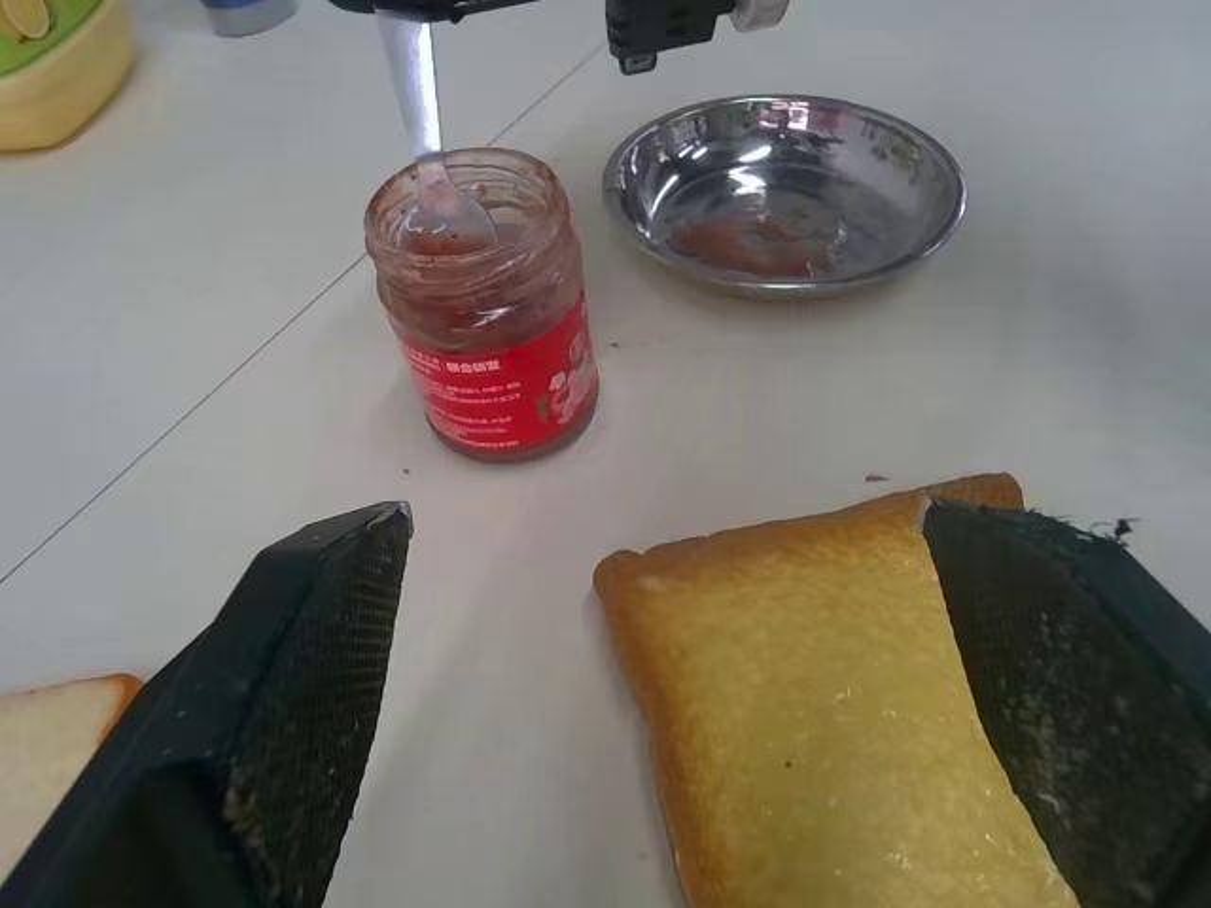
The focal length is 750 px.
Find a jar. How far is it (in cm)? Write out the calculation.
Position in the image: (485, 301)
Opposite edges: (394, 328), (582, 283)
Apparent span = sqrt((582 - 394)^2 + (328 - 283)^2) = 193 px
Physical span ≈ 5.3 cm
Distance = focal length * physical span / apparent span = 750 * 5.3 / 193 = 20.6 cm
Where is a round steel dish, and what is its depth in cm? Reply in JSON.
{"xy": [786, 182], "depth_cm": 32.6}
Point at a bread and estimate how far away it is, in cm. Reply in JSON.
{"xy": [833, 702], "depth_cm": 16.2}
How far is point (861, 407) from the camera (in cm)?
24.8
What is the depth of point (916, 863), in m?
0.141
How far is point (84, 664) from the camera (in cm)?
20.6
